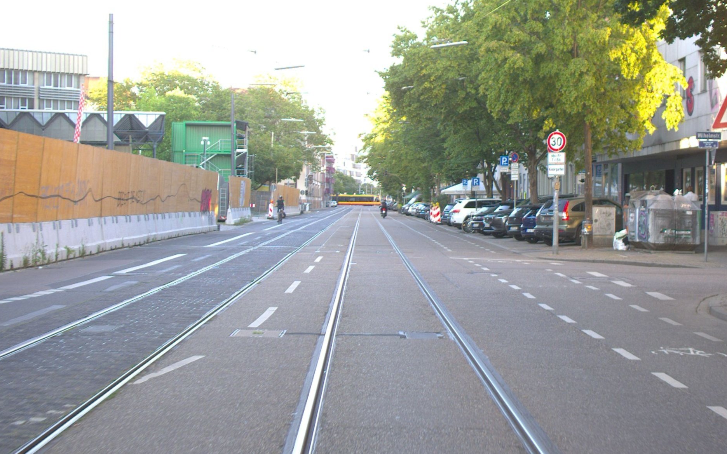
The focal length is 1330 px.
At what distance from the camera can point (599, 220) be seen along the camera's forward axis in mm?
40669

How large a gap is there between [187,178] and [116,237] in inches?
615

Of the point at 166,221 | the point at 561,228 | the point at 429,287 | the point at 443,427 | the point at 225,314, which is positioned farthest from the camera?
the point at 166,221

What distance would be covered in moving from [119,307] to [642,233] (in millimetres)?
24936

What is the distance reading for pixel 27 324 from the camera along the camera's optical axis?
15147mm

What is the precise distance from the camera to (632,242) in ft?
132

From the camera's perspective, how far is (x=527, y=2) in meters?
42.7

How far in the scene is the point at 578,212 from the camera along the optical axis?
4523 cm

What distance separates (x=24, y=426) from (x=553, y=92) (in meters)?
36.3

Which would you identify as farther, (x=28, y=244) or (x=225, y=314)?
(x=28, y=244)

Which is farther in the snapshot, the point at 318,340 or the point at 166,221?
the point at 166,221

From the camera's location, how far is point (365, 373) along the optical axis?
11238 mm

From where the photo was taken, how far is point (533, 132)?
54.7 meters

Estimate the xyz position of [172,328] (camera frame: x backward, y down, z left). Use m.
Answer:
(-14.76, 1.12, 2.12)

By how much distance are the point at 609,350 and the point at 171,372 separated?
15.7ft

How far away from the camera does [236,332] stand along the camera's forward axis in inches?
567

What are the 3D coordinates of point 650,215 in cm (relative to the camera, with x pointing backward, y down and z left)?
(-3854, -32, -831)

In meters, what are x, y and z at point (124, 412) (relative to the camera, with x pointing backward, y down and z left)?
(-9.08, 1.26, 1.63)

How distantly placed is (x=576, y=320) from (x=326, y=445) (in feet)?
30.3

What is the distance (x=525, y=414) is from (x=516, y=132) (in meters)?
49.4

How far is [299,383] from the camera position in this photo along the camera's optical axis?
10.8 m

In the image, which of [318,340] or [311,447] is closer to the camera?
[311,447]

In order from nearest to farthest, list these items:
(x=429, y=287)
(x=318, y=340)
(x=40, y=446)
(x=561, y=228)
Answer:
1. (x=40, y=446)
2. (x=318, y=340)
3. (x=429, y=287)
4. (x=561, y=228)
